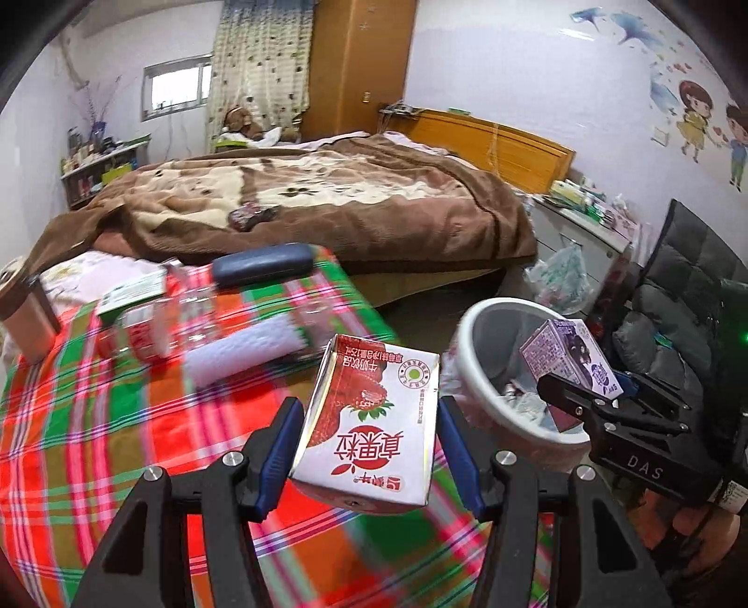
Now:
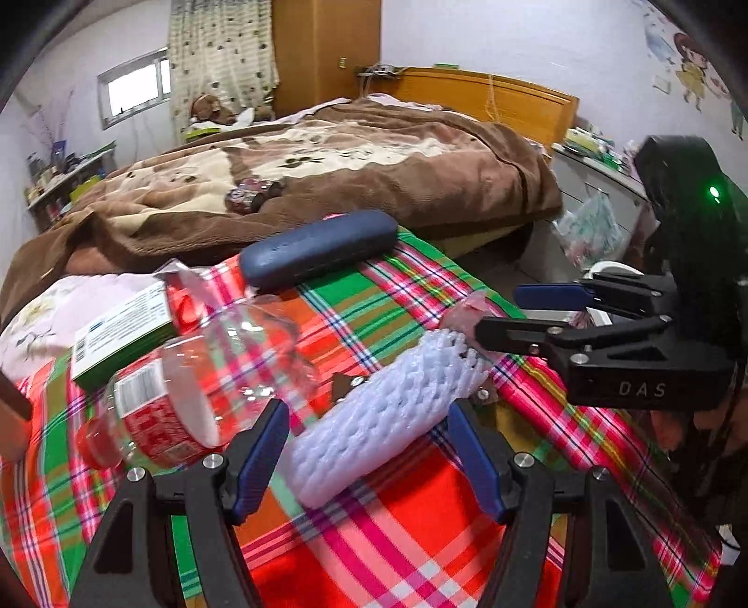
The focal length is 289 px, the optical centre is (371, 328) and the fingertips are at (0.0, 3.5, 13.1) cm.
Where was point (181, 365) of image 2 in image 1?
[161, 309]
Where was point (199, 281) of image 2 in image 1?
[186, 274]
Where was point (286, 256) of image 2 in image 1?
[239, 266]
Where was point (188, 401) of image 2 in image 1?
[159, 326]
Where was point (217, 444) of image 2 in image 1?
[167, 355]
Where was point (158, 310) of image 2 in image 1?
[159, 285]
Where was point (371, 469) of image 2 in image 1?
[226, 374]
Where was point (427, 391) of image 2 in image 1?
[259, 339]
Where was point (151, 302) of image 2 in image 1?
[156, 280]
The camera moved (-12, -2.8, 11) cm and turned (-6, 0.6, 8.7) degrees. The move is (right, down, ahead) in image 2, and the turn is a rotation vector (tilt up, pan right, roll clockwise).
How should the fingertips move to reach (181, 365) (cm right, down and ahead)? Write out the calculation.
In image 1: (161, 309)
Lens distortion: large, but it mostly cancels out here
Corrected for the turn = (161, 309) rotated by (6, -0.6, -8.7) degrees = (152, 311)
Disparity in y = 311 - 365 = -54 px
Pixels from centre = 311 - 328 = -17 px
Depth = (focal length * move down - pixels from centre * move ahead) / disparity = (289 * (-2.8) - (-17) * 11) / (-54) = (-809.2 - (-187)) / (-54) = -622.2 / (-54) = 11.5 cm
Right of the camera ~ -9.1 cm
Down from the camera ~ 1.8 cm
From the fingertips = (right, down, depth) - fingertips = (-9.1, 1.8, 11.5) - (0.0, 3.5, 13.1) = (-9.1, -1.7, -1.6) cm
Between the fingers? no
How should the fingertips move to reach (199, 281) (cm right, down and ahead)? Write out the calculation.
In image 1: (186, 274)
Lens distortion: too large to triangulate
Estimated depth ~ 19.1 cm
Right of the camera ~ -13.2 cm
Down from the camera ~ -3.6 cm
From the fingertips = (right, down, depth) - fingertips = (-13.2, -3.6, 19.1) - (0.0, 3.5, 13.1) = (-13.2, -7.1, 6.0) cm
Between the fingers? no
